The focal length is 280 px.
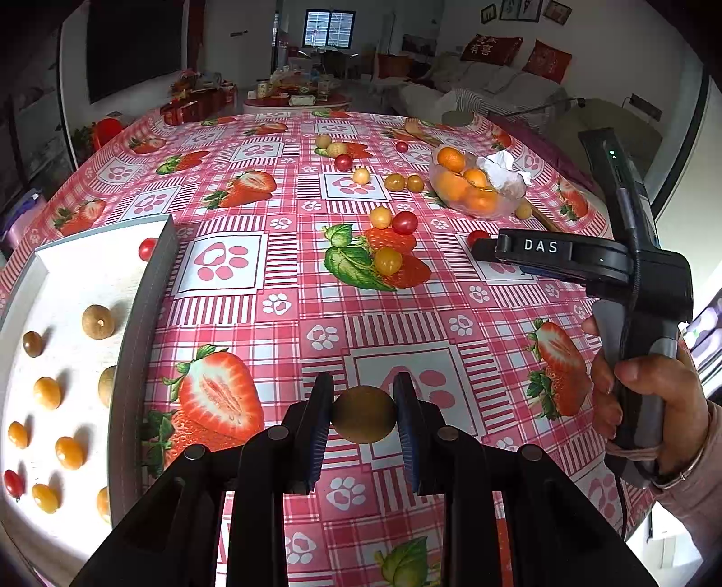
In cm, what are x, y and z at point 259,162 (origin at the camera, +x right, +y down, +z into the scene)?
(-13.7, -19.2, 31.1)

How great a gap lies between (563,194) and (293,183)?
0.428m

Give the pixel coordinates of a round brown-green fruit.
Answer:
[363, 413]

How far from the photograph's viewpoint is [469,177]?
307 millimetres

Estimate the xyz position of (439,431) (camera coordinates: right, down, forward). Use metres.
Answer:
(0.023, 0.037, 0.076)

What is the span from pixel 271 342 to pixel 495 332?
0.159 metres

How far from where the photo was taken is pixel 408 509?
11.5cm

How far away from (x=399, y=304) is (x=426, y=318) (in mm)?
22

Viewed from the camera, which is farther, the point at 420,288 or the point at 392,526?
the point at 420,288

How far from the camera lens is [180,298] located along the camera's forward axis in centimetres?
17.3

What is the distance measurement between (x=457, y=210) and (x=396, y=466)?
0.261m

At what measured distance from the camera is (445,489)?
0.061m

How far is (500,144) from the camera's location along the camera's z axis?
0.479 metres

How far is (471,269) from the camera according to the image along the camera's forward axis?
23.3 cm

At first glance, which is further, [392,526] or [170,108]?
[170,108]

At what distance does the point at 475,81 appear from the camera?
5.732 feet

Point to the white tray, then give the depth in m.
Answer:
(136, 343), 0.126 m

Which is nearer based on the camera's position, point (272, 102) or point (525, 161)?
point (525, 161)

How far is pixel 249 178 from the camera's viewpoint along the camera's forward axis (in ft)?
0.927
